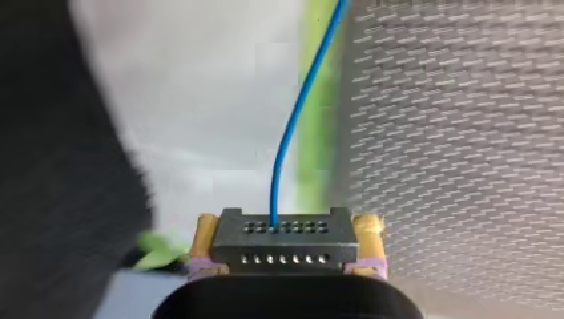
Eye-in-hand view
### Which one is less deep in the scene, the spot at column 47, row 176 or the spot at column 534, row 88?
Between the spot at column 534, row 88 and the spot at column 47, row 176, the nearer to the camera turns out to be the spot at column 534, row 88.

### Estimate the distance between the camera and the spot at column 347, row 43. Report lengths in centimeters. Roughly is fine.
From where the picture was taken, the spot at column 347, row 43 is about 39 centimeters away.

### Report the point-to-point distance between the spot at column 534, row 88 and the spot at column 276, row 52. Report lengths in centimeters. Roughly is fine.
The spot at column 534, row 88 and the spot at column 276, row 52 are 25 centimeters apart.

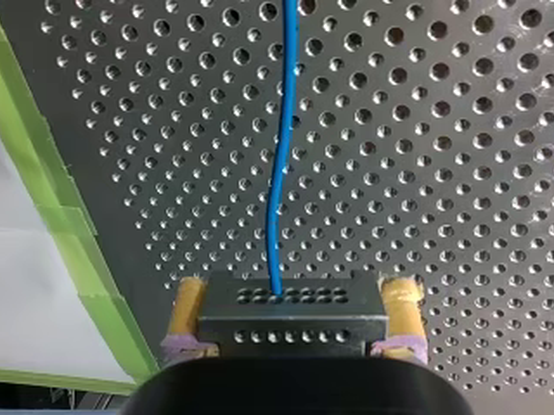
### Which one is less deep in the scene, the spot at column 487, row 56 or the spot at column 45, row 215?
Between the spot at column 45, row 215 and the spot at column 487, row 56, the nearer to the camera turns out to be the spot at column 487, row 56.

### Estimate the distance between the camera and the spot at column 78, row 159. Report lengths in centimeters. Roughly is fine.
From where the picture was taken, the spot at column 78, row 159 is about 35 centimeters away.

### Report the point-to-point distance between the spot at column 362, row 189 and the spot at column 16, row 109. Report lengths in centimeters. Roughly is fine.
The spot at column 362, row 189 and the spot at column 16, row 109 are 23 centimeters apart.

